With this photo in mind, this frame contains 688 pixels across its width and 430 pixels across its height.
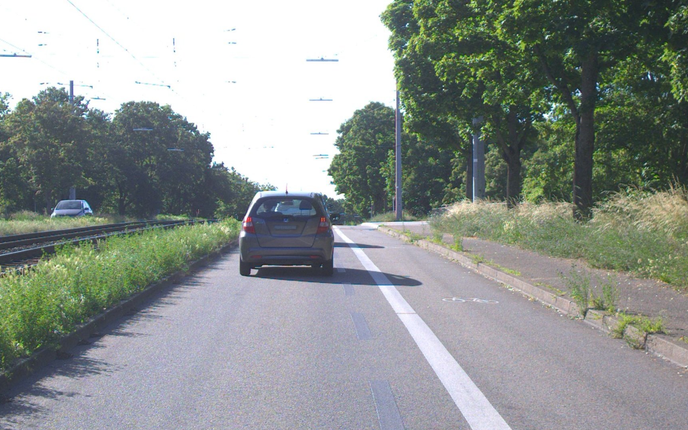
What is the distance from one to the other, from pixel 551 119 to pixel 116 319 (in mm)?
29442

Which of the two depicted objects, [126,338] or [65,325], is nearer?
[65,325]

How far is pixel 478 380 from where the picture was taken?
10903 millimetres

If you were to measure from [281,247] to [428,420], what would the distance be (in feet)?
46.9

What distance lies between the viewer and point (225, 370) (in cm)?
1120

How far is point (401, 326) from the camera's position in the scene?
14.9 m

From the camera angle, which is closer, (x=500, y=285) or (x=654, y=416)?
(x=654, y=416)

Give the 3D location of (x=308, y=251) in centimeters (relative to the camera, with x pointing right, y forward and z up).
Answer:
(-60, 2318, -62)

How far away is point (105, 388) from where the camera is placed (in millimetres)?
10273

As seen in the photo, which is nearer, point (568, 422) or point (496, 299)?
point (568, 422)

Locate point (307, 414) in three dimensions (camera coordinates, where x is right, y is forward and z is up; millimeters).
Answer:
(-242, 9181, -1320)

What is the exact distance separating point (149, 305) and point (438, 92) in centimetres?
2767

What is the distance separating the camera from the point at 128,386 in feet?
34.3

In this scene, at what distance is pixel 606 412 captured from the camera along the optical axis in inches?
373

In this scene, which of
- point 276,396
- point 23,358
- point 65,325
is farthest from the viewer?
point 65,325

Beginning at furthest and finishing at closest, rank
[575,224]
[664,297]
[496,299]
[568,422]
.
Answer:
[575,224], [496,299], [664,297], [568,422]

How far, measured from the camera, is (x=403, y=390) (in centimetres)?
1022

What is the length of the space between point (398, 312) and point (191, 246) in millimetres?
9574

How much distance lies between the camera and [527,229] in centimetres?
3542

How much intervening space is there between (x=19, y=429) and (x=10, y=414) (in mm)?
625

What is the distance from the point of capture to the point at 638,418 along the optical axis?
9.34 meters

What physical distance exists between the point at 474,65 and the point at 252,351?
23.6m

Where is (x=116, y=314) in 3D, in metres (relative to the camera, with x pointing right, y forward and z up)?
(-2.48, 14.98, -1.08)
